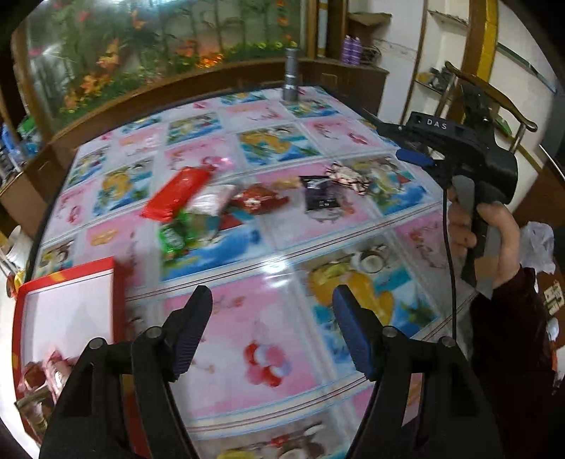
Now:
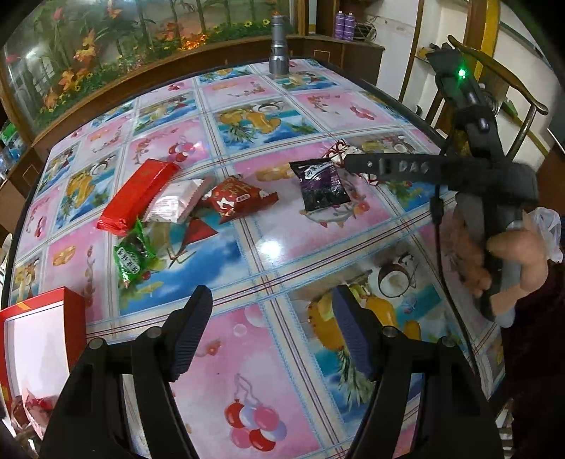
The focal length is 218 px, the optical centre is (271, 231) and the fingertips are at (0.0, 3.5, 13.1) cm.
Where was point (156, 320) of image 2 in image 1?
[194, 283]
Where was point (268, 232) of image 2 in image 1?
[280, 224]
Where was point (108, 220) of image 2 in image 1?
[154, 210]
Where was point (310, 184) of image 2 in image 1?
[312, 192]
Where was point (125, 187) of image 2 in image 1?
[168, 186]
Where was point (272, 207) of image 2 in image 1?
[283, 207]
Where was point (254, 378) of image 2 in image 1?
[267, 324]
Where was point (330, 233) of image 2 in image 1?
[325, 227]
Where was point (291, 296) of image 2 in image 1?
[295, 267]
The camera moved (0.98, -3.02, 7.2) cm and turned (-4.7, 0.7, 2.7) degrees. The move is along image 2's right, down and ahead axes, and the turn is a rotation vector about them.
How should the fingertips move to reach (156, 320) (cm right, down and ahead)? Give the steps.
Same point in image 1: (194, 283)
Lens distortion: too large to triangulate
Depth ≈ 14.6 cm
Right of the camera ≈ -9.1 cm
Down from the camera ≈ 7.1 cm
From the fingertips = (right, down, depth) - fingertips = (-9.1, 7.1, 14.6) - (0.0, 3.5, 13.1) = (-9.1, 3.6, 1.5) cm
Between the fingers? no
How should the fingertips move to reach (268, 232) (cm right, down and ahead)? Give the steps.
Same point in image 1: (280, 224)
Lens distortion: small
Without the rotation = (280, 224) rotated by (4.7, -0.7, -2.7) degrees = (277, 206)
Disparity in y = 206 - 232 = -26 px
Pixels from centre = 206 - 231 = -25 px
Depth = (focal length × move down - pixels from centre × move ahead) / disparity = (218 × (-3.02) - (-25) × 7.2) / (-26) = (-658.36 - (-180)) / (-26) = -478.36 / (-26) = 18.4 cm
Right of the camera = (x - centre x) × depth / focal length = (268 - 271) × 18.4 / 218 = -0.3 cm
Down from the camera = (y - centre y) × depth / focal length = (232 - 231) × 18.4 / 218 = 0.1 cm
From the fingertips = (right, down, depth) - fingertips = (-0.3, 0.1, 18.4) - (0.0, 3.5, 13.1) = (-0.3, -3.4, 5.3) cm
Between the fingers? no
